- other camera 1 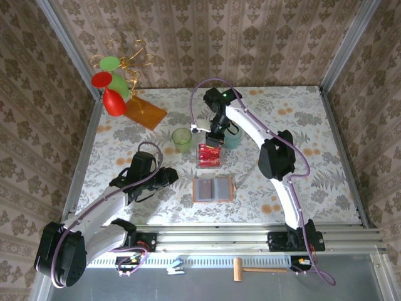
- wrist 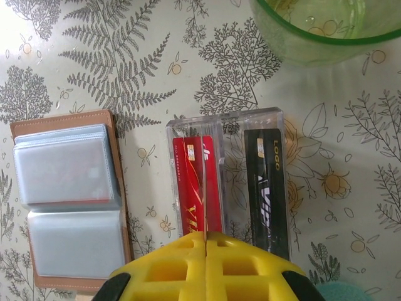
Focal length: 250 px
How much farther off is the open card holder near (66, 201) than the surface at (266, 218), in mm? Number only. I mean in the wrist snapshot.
72
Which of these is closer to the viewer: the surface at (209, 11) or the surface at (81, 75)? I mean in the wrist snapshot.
surface at (209, 11)
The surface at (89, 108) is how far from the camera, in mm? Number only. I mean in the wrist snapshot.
212
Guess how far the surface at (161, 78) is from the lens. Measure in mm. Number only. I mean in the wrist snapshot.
195
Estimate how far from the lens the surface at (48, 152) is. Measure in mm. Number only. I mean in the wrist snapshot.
212
